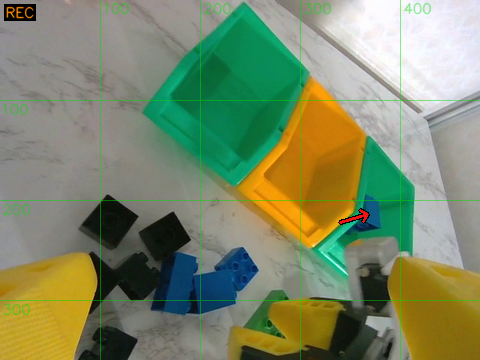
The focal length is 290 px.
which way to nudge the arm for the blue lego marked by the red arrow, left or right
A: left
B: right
B
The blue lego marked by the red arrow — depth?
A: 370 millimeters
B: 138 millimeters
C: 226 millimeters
A
